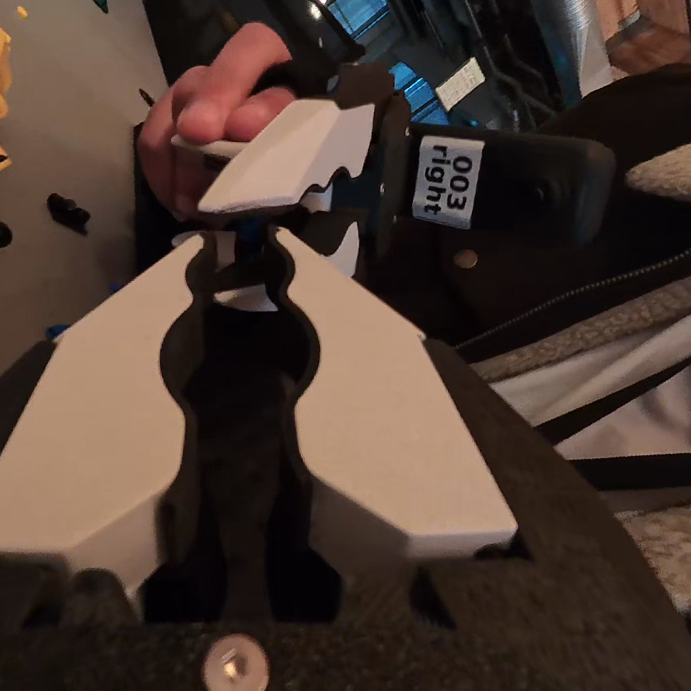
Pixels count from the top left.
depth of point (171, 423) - 7.7 cm
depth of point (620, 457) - 30.6 cm
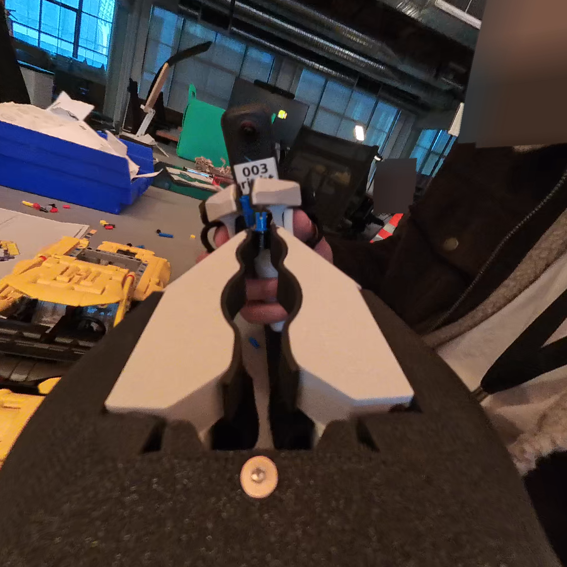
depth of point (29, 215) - 41.2 cm
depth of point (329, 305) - 9.1 cm
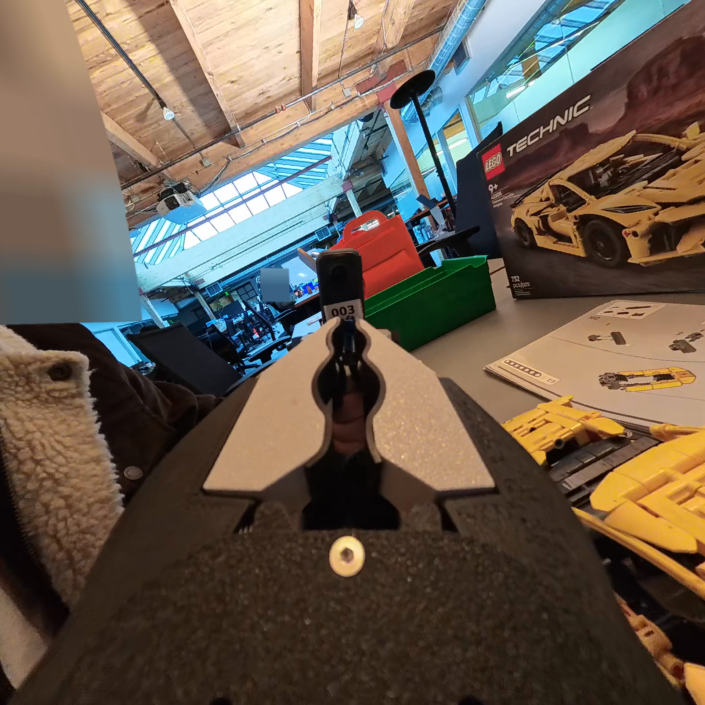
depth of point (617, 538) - 11.4 cm
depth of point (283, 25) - 323.0 cm
